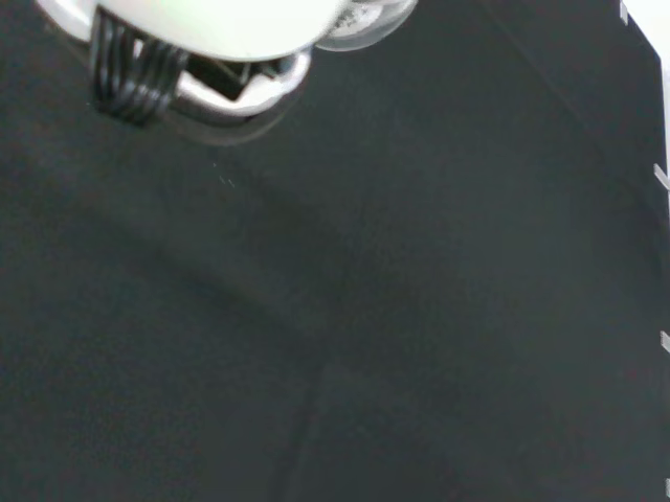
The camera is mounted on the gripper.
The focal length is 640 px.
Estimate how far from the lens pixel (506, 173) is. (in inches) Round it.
23 in
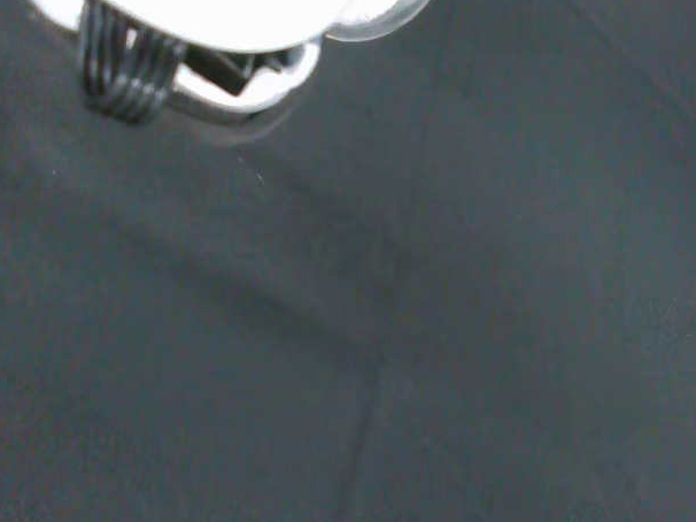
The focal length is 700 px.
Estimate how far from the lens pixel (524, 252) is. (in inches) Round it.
19 in
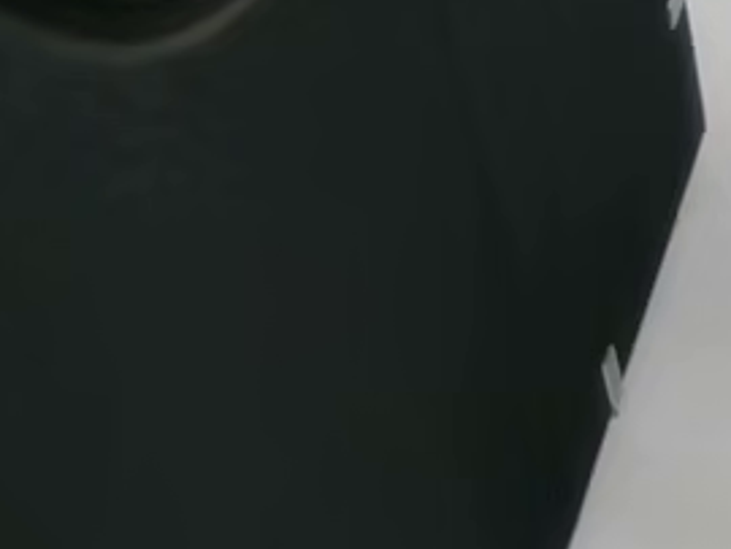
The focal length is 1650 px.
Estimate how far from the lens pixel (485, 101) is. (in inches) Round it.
31 in
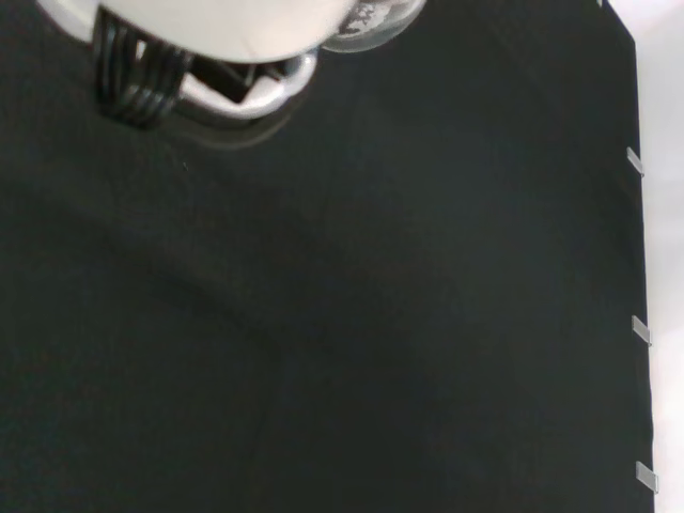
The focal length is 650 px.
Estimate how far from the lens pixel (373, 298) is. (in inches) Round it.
18 in
